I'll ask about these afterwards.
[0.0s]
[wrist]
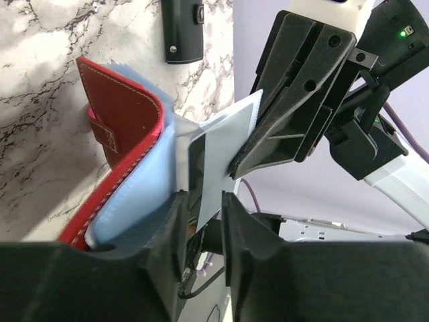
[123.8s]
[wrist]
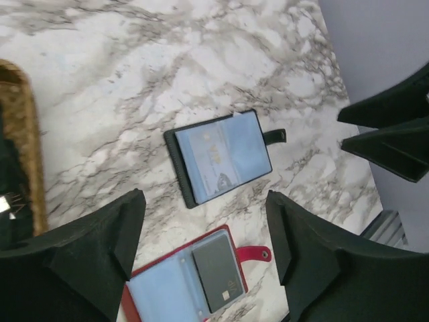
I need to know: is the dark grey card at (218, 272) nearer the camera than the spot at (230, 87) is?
Yep.
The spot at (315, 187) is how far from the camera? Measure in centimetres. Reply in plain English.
Roughly 48.0 centimeters from the viewpoint.
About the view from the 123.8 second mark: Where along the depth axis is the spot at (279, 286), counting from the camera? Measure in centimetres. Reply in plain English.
Roughly 41.4 centimeters.
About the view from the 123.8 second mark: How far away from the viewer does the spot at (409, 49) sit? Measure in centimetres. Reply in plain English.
About 48.6 centimeters from the camera.
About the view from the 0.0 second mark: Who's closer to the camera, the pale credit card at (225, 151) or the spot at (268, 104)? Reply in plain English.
The pale credit card at (225, 151) is in front.
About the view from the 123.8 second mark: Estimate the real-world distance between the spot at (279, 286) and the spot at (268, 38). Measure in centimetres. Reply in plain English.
Looks like 41.2 centimeters.
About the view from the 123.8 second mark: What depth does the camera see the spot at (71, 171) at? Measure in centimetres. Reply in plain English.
Estimated at 27.3 centimeters.
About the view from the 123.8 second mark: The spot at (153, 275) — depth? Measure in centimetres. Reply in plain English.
Around 30.1 centimeters.
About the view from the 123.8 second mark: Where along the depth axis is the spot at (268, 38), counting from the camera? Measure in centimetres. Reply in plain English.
The spot at (268, 38) sits about 45.0 centimeters away.
